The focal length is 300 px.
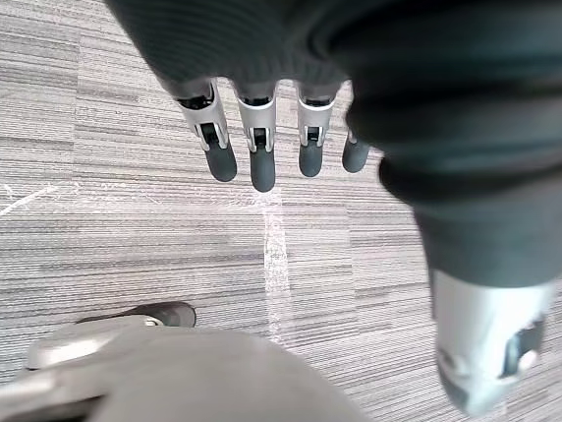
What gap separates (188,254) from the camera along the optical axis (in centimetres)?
53.7

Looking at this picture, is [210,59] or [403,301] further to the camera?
[403,301]

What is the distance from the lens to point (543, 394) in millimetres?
861

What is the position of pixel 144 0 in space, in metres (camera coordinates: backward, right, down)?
(-0.063, -0.028, -0.043)

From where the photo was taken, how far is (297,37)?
0.216 feet

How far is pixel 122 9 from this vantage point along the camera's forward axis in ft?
0.219

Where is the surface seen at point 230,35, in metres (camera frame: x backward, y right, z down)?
(-0.070, -0.012, -0.040)

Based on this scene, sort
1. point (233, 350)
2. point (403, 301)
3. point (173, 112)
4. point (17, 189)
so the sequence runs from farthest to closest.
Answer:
point (403, 301), point (173, 112), point (17, 189), point (233, 350)

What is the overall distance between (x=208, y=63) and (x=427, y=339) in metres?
0.828

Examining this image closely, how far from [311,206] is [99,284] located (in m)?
0.420

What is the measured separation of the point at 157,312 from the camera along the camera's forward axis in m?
0.484

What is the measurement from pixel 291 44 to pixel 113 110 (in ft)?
1.859

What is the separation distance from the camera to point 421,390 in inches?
27.01

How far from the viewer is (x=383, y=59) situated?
0.169 feet

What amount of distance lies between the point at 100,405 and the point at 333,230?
0.583m

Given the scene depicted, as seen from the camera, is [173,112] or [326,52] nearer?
[326,52]

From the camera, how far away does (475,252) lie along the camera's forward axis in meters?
0.060

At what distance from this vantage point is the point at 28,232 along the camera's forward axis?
1.523ft

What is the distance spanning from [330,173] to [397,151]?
2.089ft

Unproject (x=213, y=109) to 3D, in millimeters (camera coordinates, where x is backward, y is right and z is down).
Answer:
(-131, -29, -44)

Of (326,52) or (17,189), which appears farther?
(17,189)

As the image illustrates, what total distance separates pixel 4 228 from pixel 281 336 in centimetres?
48.9

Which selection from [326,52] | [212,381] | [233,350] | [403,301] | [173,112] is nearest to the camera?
[326,52]
